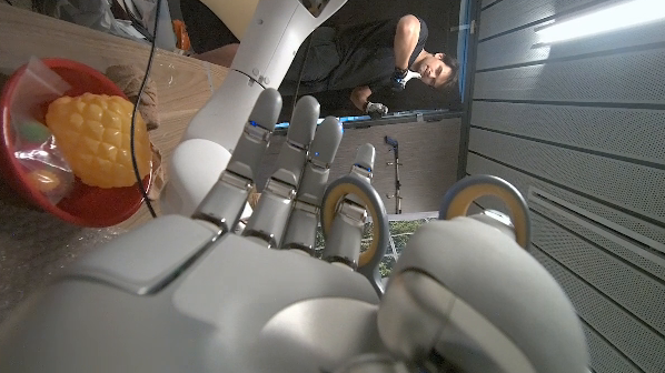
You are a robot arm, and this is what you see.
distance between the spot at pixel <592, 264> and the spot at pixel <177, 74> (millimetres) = 1752
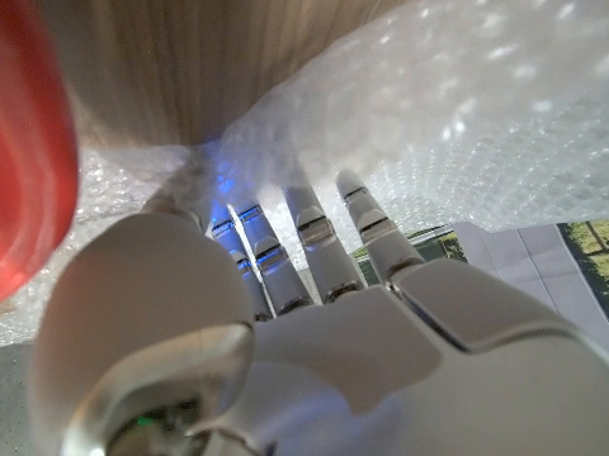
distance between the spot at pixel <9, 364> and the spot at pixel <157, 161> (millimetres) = 832
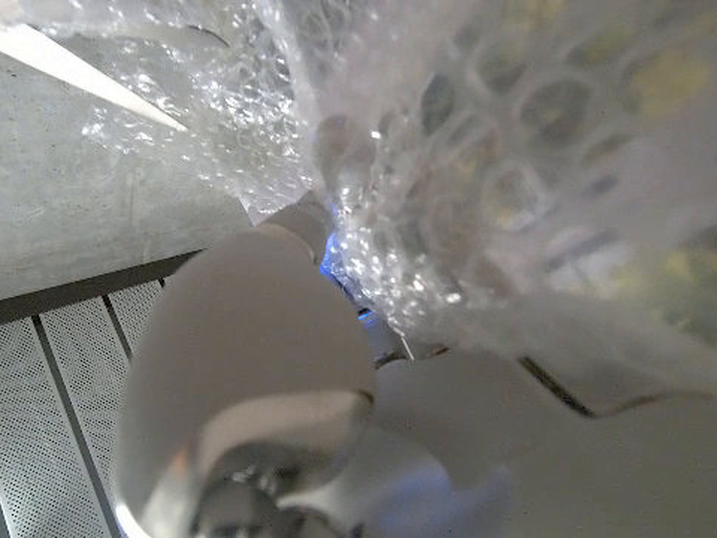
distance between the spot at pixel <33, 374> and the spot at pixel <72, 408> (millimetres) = 158
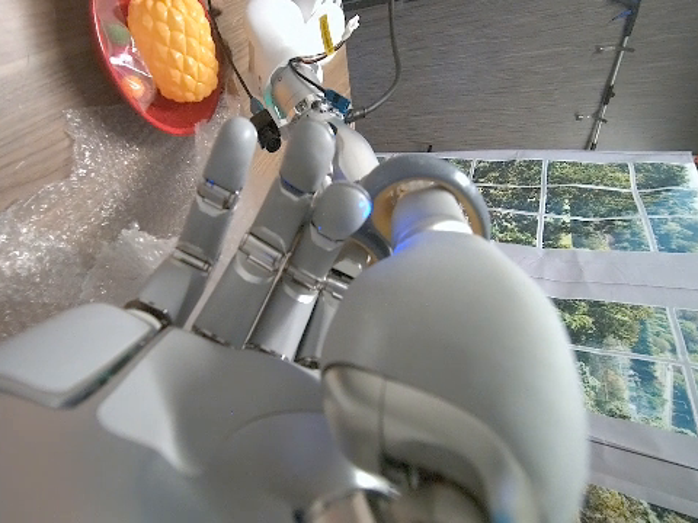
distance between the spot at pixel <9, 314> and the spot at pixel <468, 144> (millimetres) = 2223
